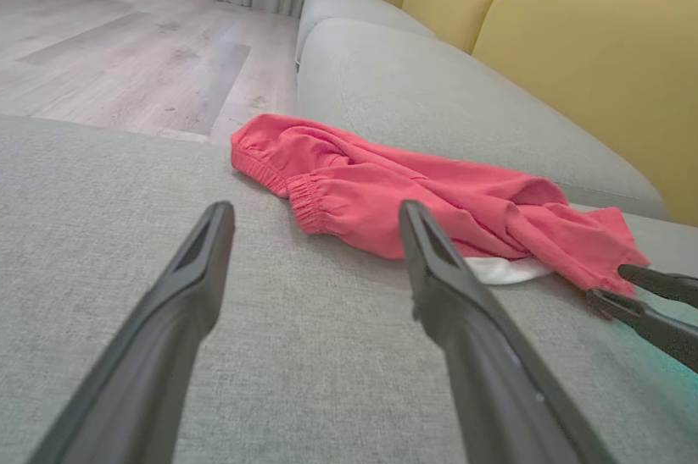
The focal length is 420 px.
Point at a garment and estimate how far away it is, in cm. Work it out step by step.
Pixel: (345, 178)
Opposite edges: (232, 161), (647, 262)
Span in pixels = √((647 − 232)² + (262 − 161)²) = 427 px
True span ≈ 30.6 cm
Depth = focal length × true span / span in pixels = 420 × 30.6 / 427 = 30.1 cm
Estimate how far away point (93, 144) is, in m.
0.334
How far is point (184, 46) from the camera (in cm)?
195.8
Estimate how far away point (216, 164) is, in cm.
34.1
